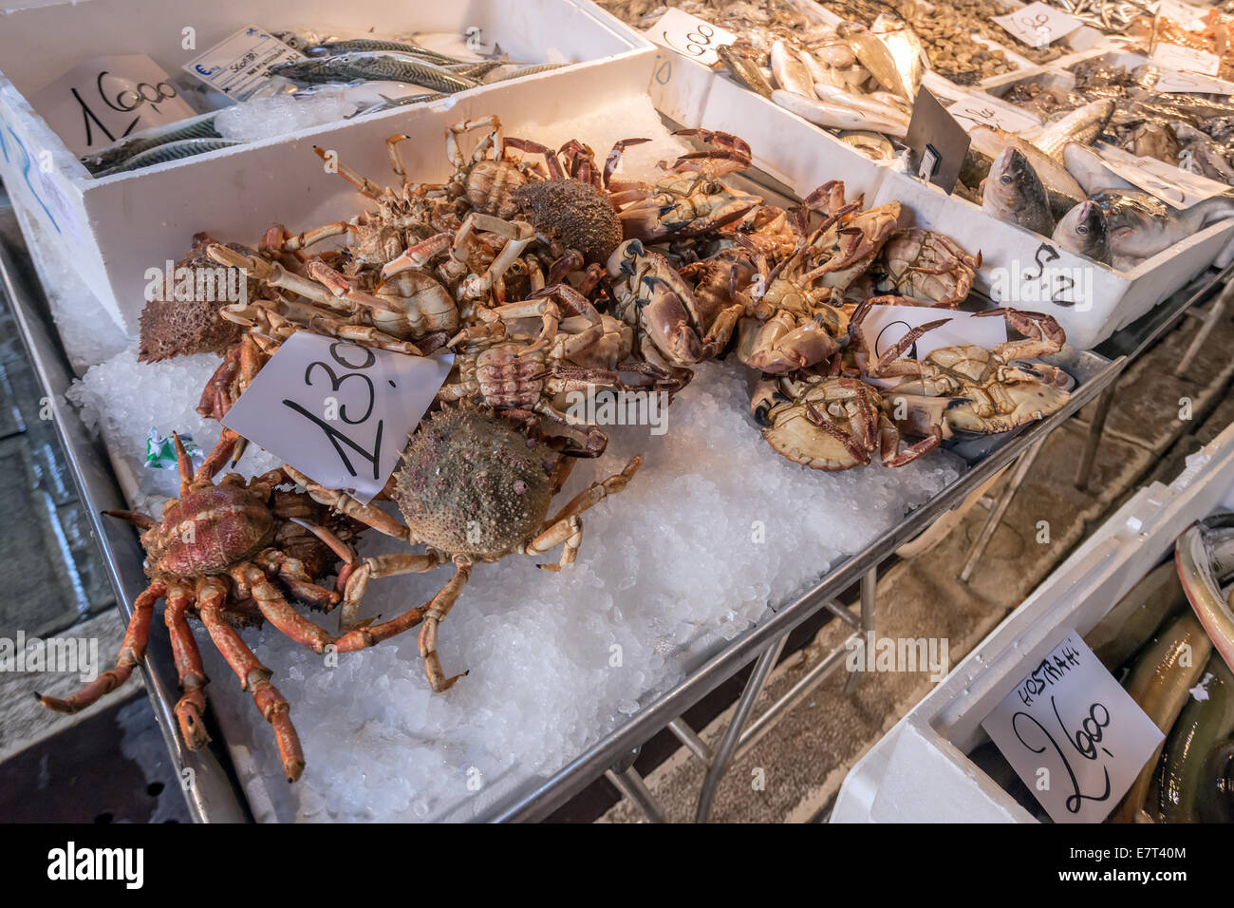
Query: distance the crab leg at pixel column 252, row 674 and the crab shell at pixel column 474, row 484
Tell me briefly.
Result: Somewhere around 17.2 cm.
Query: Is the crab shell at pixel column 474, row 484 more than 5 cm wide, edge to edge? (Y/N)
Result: Y
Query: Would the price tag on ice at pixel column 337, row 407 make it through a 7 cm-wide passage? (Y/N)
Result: N
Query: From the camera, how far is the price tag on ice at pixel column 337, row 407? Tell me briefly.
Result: 58.0 cm or so.
